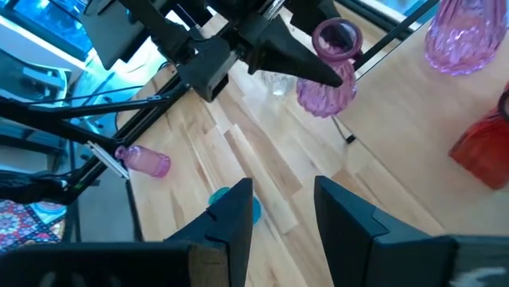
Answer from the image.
From fingertips to the round ribbed pink vase at (324, 100), what's the distance? Round it. Something like 0.16m.
From fingertips to the tall pink vase at (465, 34), what's the distance? Round it. Something like 0.27m.
